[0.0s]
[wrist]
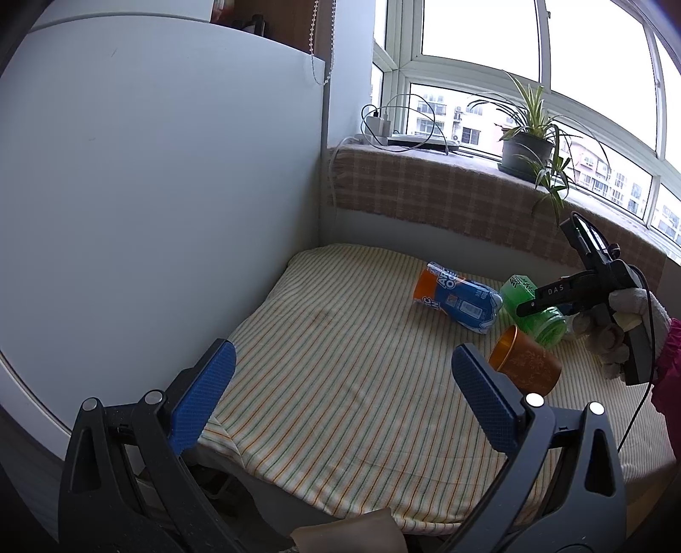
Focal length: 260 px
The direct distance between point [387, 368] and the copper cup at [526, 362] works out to 158 mm.
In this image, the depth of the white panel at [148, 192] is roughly 198 mm.
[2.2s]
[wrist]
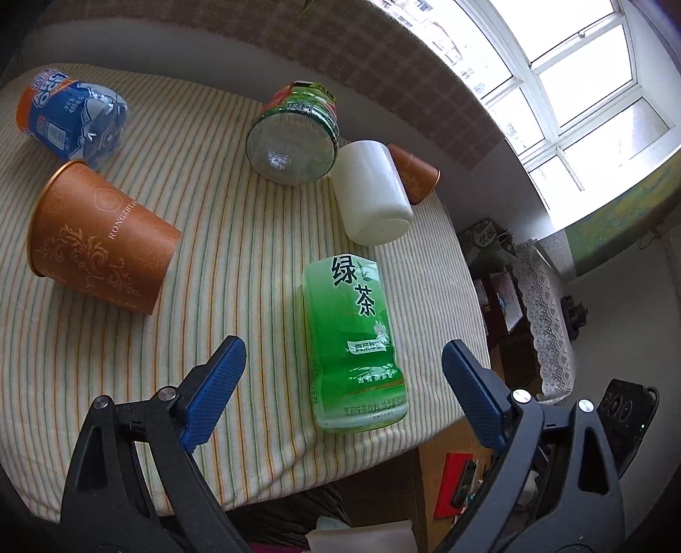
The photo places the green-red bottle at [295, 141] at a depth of 202 mm.
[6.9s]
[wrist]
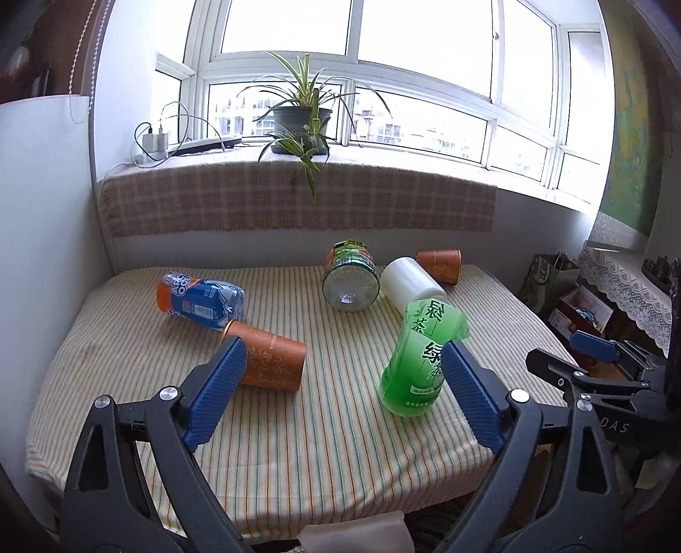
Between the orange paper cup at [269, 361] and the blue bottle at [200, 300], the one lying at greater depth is the blue bottle.
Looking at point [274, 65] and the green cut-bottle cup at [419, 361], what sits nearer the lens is the green cut-bottle cup at [419, 361].
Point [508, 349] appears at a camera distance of 335 mm.
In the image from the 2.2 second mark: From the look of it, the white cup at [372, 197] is 232 mm from the camera.
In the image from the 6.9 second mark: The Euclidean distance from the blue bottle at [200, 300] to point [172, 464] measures 292 mm.
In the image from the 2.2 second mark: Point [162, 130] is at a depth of 180 mm.
